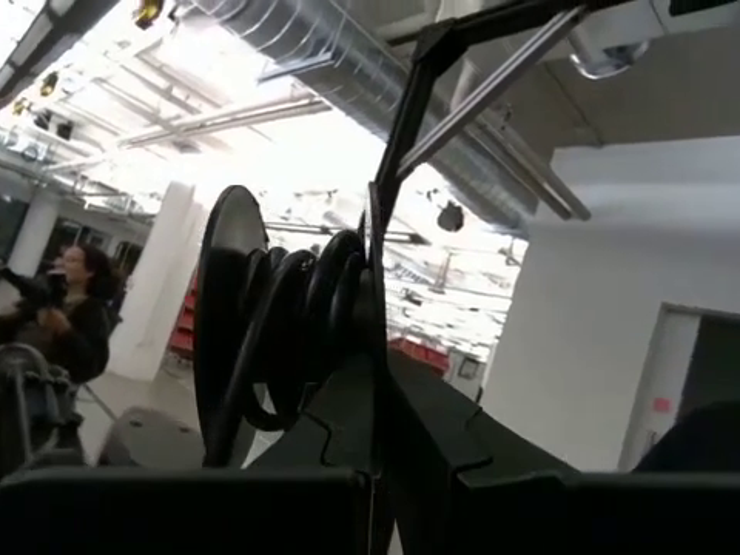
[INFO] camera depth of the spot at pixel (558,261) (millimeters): 3791
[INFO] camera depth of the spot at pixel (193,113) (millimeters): 4758
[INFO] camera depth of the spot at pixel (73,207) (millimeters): 5107
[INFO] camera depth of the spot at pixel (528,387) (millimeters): 3635
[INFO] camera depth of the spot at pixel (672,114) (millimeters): 3244
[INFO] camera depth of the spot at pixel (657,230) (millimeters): 3440
